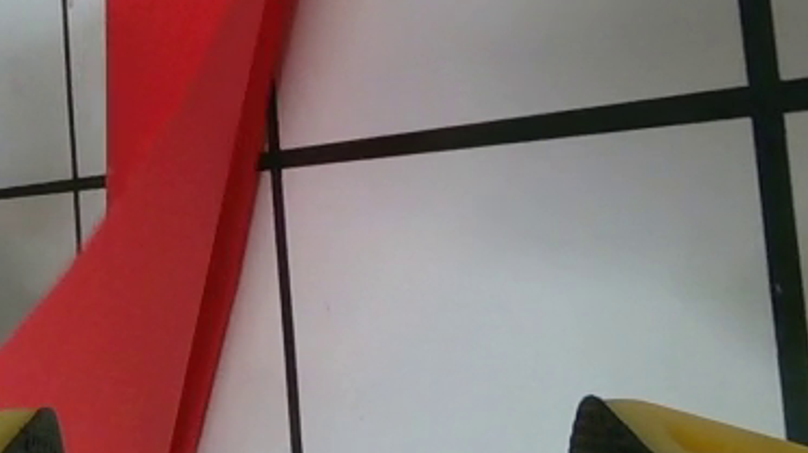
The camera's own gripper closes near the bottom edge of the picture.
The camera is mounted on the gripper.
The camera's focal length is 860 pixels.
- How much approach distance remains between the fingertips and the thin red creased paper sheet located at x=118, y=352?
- 96 millimeters forward.
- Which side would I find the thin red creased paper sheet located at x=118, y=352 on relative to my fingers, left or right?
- Left, no doubt.
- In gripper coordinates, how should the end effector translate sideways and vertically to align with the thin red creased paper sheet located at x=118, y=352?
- You'd move 47 millimeters left and 69 millimeters down.
